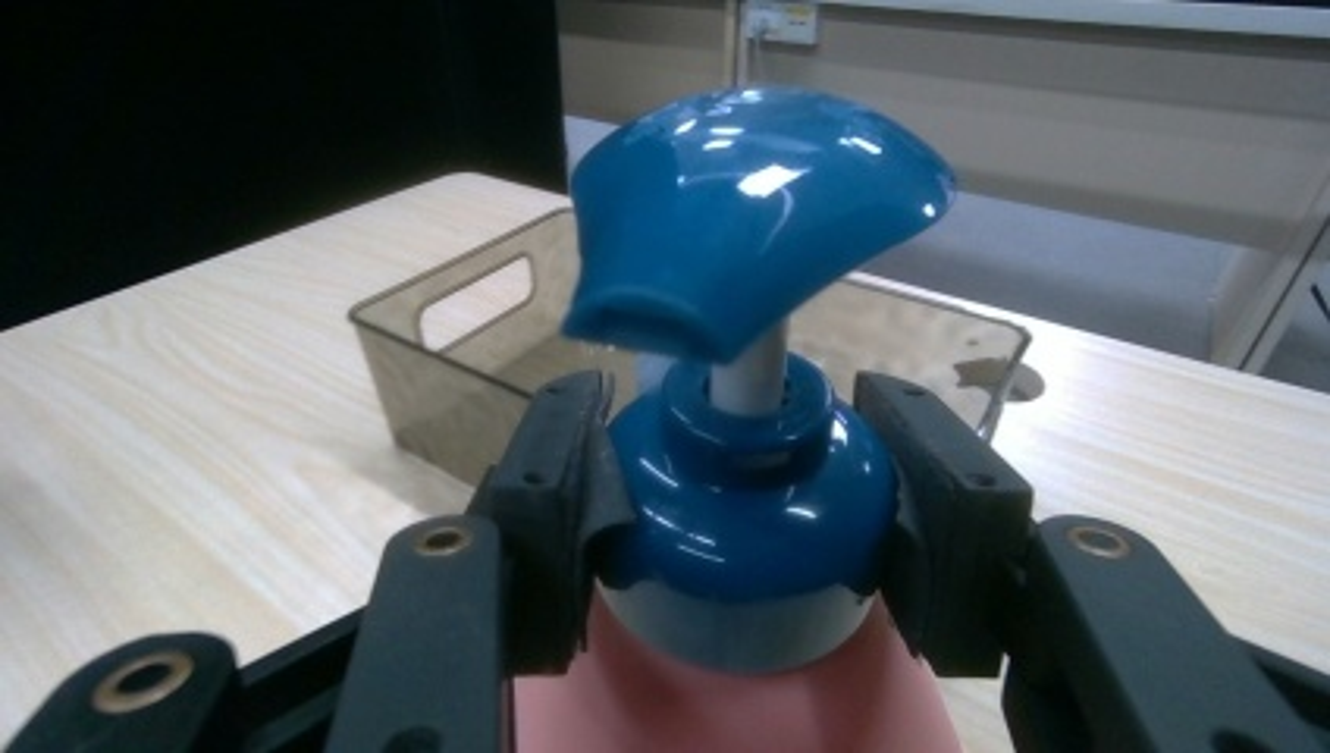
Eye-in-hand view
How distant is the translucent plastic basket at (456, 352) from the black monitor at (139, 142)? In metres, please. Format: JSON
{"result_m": 0.913}

